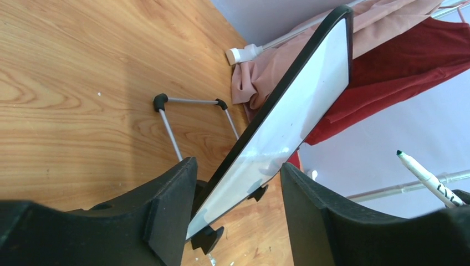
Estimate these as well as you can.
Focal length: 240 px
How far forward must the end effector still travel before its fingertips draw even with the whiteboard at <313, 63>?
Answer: Around 4.2 centimeters
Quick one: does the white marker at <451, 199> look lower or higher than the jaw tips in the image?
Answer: Lower
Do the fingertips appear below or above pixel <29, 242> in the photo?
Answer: Above
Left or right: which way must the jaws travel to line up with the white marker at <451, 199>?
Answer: Right
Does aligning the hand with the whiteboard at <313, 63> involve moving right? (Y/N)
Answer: Y
